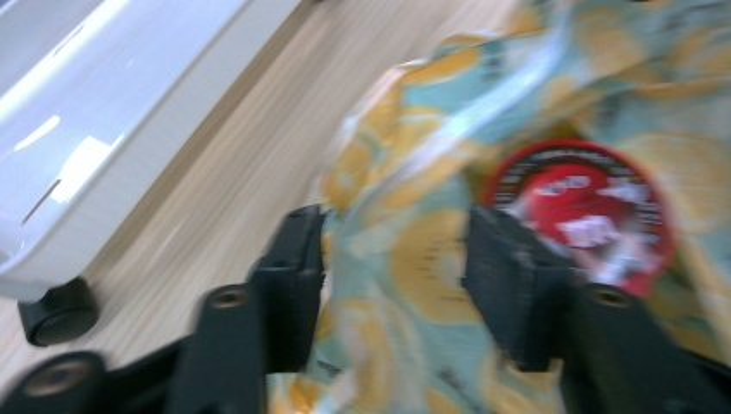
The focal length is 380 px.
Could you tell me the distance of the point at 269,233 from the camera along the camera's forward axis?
0.244m

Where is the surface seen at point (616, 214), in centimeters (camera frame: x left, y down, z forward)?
(-8.9, 0.3, 13.2)

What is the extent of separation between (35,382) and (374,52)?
29.3 cm

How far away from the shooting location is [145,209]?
27.0cm

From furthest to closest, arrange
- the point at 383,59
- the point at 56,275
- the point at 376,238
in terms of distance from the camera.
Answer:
the point at 383,59 → the point at 56,275 → the point at 376,238

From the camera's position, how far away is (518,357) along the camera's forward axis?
0.076m

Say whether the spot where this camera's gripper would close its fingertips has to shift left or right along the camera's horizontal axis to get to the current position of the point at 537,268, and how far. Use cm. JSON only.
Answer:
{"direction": "right", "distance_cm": 2.3}

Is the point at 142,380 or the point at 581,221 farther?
the point at 581,221

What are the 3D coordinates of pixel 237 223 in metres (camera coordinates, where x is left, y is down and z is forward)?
(0.087, 0.011, 0.252)

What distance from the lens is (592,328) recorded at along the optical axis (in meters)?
0.060

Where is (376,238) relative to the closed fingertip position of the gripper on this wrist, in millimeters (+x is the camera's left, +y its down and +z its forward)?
(6, 3, 11)

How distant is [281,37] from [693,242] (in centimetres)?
31.4

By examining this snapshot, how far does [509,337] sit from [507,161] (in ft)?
0.296

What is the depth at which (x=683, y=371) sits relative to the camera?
0.167 feet

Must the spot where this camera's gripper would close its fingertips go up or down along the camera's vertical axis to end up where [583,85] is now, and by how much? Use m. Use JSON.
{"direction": "up", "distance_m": 0.051}

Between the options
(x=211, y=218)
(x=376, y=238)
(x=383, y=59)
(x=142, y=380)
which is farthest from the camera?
(x=383, y=59)

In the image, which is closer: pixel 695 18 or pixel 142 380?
pixel 142 380

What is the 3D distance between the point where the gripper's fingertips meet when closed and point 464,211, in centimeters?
2.7

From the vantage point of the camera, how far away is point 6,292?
0.190 m

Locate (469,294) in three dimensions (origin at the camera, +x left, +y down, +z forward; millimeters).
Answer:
(-27, 22, 96)

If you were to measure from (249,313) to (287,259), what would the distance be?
1.5 centimetres

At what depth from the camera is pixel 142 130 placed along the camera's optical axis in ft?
0.674

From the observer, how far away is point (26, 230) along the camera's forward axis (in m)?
0.230

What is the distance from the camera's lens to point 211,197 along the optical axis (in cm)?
26.5

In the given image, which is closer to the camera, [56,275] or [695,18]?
[695,18]

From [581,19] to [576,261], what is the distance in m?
0.084

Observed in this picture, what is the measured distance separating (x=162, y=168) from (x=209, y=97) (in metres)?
0.052
